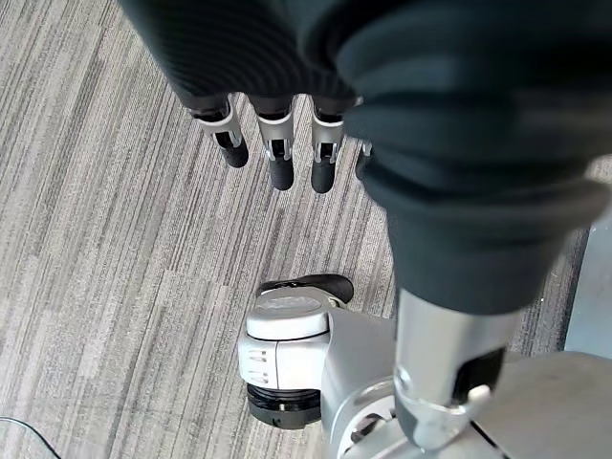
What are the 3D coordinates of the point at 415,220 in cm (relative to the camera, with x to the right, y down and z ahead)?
(2.1, -0.5, 6.2)

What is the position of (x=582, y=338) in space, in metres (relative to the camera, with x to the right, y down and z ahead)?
(0.424, 0.145, 0.466)

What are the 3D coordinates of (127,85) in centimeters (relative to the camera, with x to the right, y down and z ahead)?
(-35.6, -31.0, 57.7)

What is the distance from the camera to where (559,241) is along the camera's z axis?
0.06 m

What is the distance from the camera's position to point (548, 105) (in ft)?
0.15

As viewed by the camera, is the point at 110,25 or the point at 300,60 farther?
the point at 110,25

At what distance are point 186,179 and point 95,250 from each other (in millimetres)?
217

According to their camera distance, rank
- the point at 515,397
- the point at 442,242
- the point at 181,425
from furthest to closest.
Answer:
1. the point at 181,425
2. the point at 515,397
3. the point at 442,242

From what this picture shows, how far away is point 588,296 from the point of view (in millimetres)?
476

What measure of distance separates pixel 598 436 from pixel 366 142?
10.9cm

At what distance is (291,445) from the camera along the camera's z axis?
525 millimetres

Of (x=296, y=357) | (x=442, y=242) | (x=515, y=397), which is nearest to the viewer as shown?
(x=442, y=242)

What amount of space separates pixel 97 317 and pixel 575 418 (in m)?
0.67

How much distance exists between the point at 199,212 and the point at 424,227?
21.85 inches

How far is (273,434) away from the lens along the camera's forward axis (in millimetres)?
527

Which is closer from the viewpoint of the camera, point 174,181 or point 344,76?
point 344,76

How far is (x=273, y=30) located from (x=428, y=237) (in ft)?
0.19

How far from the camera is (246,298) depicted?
1.791 feet

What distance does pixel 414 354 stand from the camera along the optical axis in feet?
0.27

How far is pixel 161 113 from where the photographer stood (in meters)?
0.57

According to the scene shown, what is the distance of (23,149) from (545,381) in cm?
82.6

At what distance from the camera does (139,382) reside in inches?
21.14
